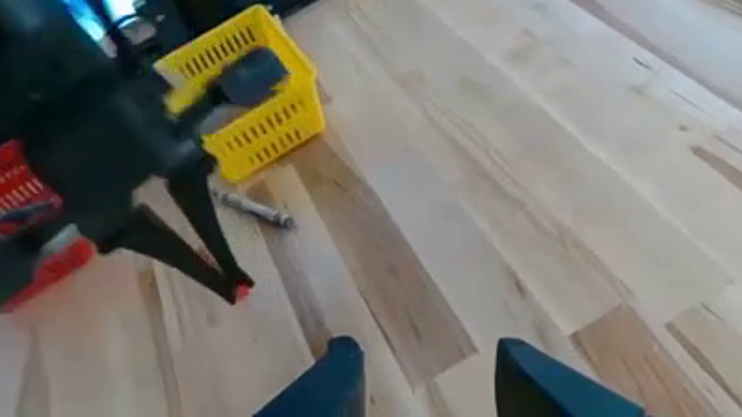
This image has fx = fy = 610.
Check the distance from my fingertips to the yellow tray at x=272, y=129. Distance is 39.2 centimetres.
